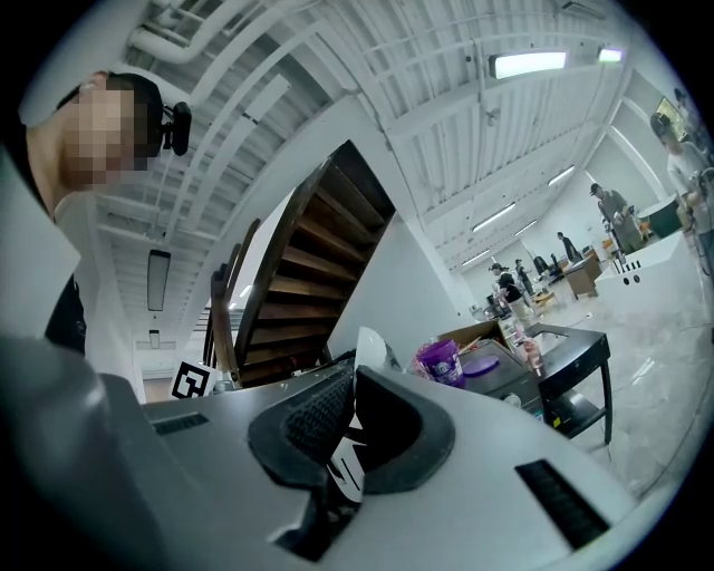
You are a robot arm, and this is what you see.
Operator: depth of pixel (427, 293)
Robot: Approx. 1.855m
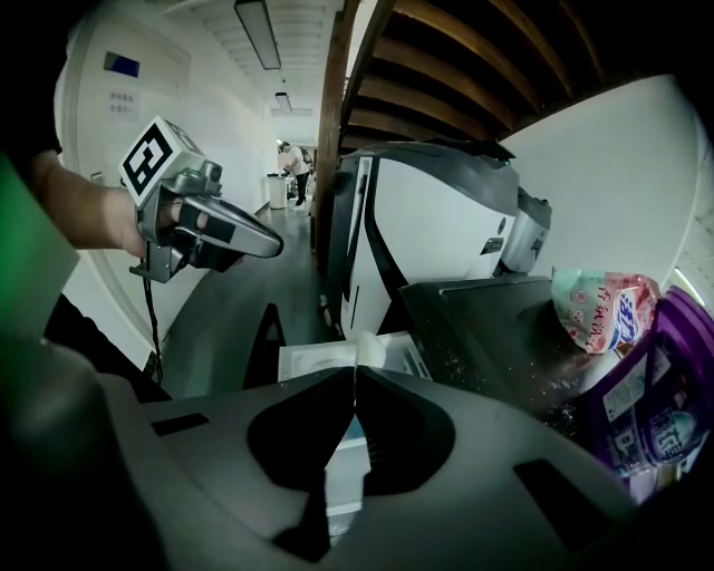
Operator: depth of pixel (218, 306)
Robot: Approx. 1.163m
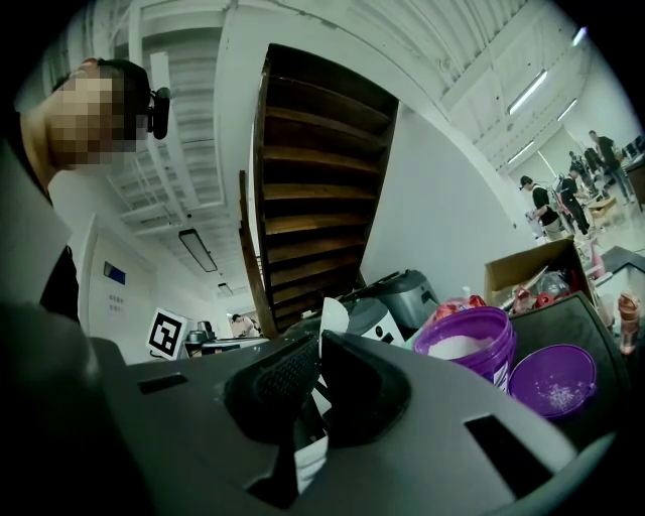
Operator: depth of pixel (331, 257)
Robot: Approx. 1.848m
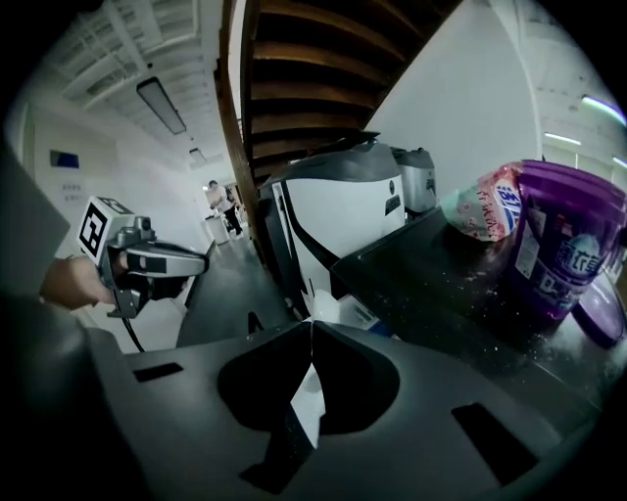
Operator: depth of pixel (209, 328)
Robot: Approx. 1.211m
